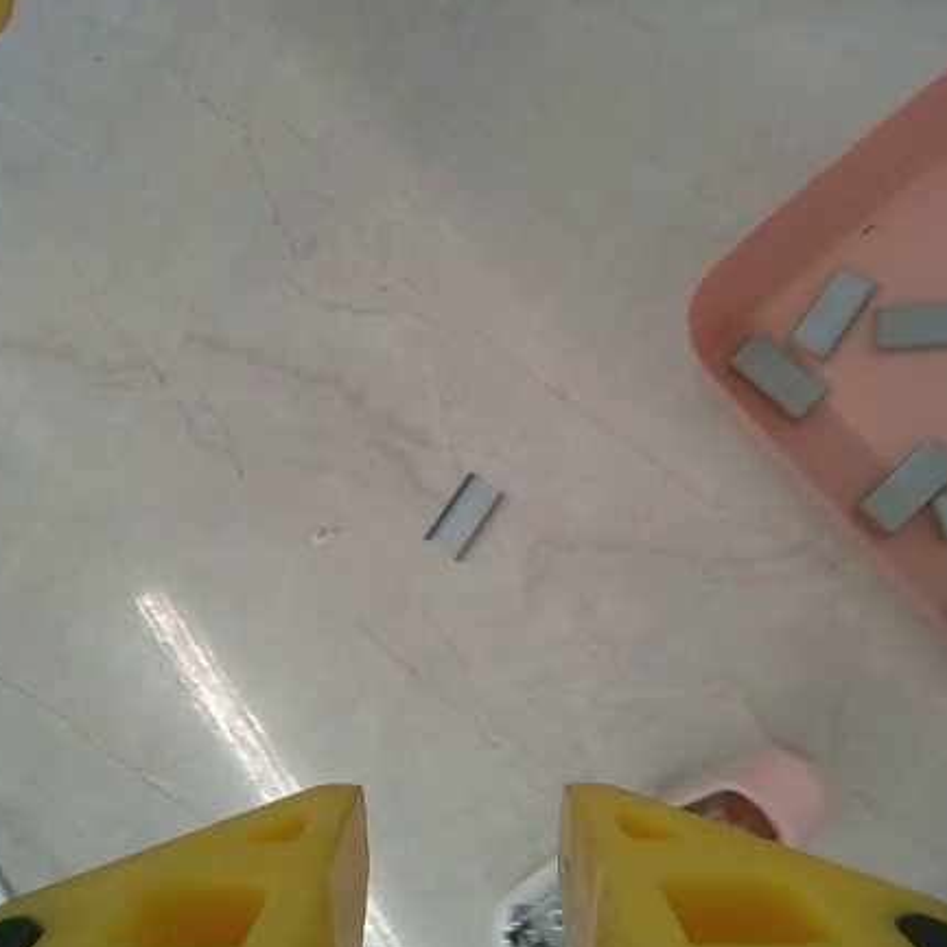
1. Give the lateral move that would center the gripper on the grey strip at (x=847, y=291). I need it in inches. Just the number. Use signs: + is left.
-4.6
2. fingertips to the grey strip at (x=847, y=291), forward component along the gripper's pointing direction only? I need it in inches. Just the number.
7.5
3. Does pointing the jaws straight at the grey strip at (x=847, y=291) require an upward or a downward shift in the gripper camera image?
up
